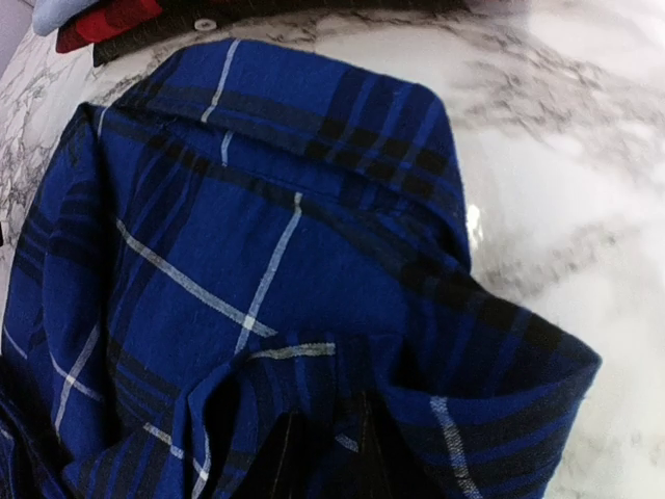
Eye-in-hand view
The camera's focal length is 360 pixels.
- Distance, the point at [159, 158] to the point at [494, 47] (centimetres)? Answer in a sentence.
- A string stretched from the point at [159, 158] to the point at [494, 47] would measure 13.3 cm.
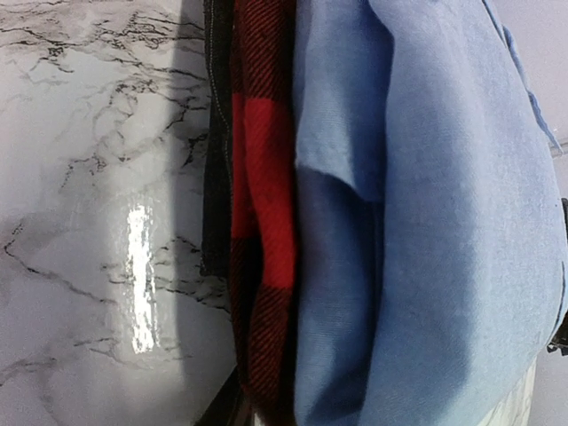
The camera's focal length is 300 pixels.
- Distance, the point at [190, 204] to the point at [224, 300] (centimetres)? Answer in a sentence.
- A string stretched from the point at [190, 204] to the point at [224, 300] would measure 3.4 cm.
